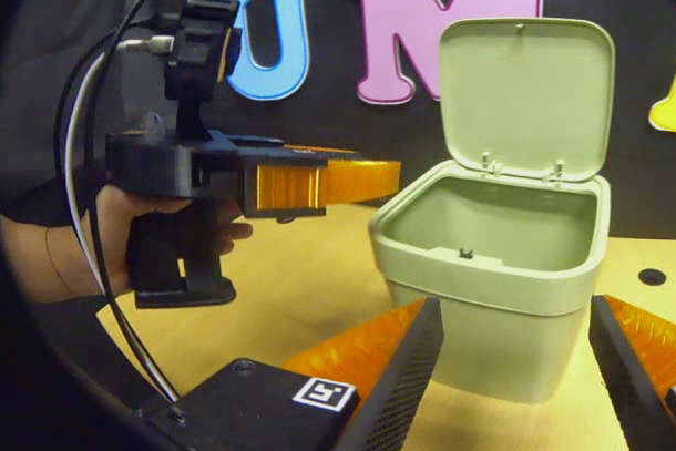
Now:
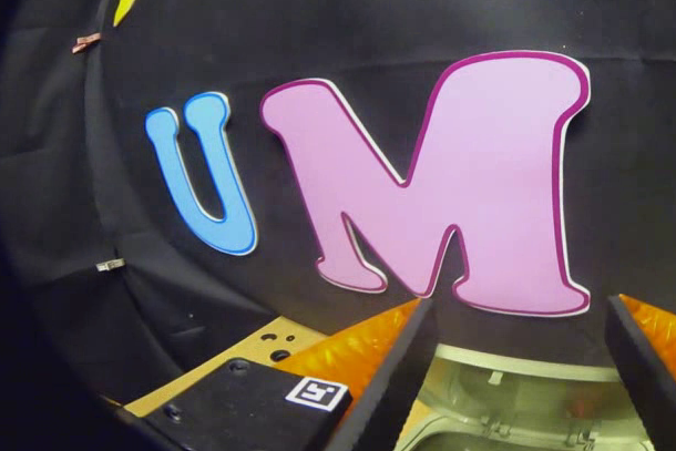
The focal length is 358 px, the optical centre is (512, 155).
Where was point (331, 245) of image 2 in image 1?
[377, 64]
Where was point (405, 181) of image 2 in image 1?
[446, 7]
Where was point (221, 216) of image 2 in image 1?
[273, 64]
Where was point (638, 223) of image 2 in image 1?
hidden
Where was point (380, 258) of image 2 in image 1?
[415, 68]
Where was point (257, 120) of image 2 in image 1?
out of view
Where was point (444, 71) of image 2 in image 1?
out of view
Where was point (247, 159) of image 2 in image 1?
[314, 12]
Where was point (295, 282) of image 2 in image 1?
[326, 115]
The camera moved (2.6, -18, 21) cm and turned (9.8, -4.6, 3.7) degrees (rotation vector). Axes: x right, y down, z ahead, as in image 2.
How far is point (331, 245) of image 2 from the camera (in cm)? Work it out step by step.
In image 1: (377, 64)
Lens distortion: too large to triangulate
Depth ~ 37.3 cm
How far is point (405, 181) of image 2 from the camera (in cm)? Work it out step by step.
In image 1: (446, 7)
Lens distortion: too large to triangulate
Depth ~ 30.9 cm
